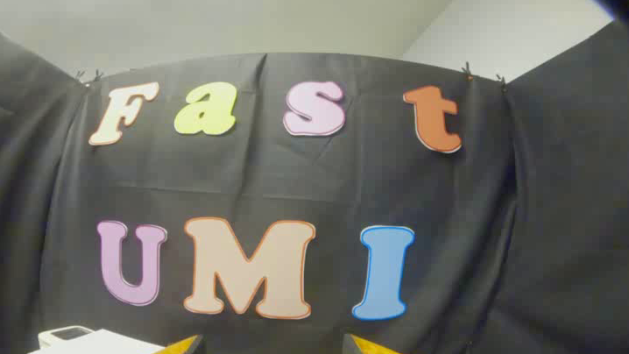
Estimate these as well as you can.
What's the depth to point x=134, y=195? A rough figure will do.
Point x=134, y=195 sits about 78 centimetres away.

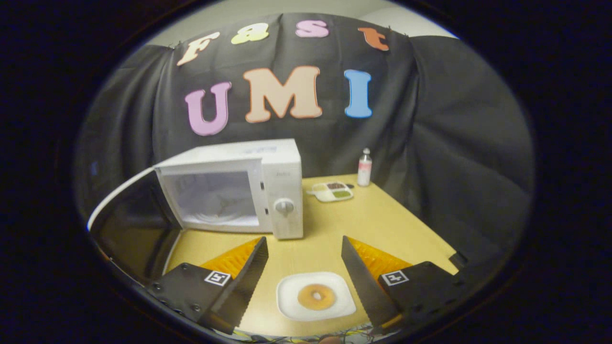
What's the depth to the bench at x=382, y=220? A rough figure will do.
The bench at x=382, y=220 sits about 45 centimetres away.

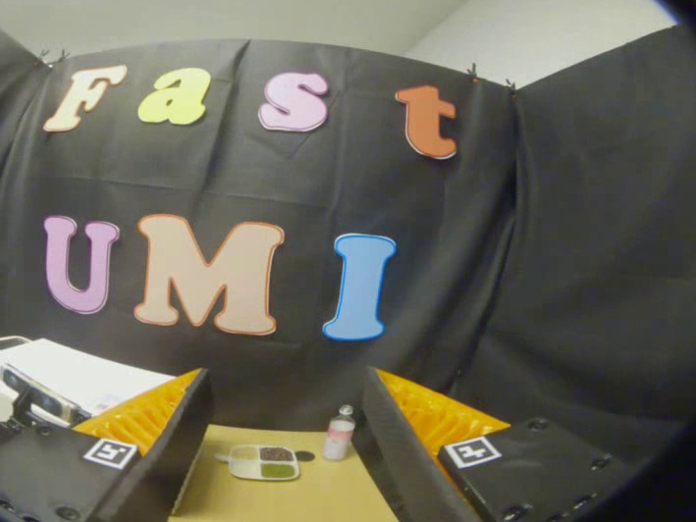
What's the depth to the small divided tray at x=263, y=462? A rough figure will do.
The small divided tray at x=263, y=462 sits about 57 centimetres away.

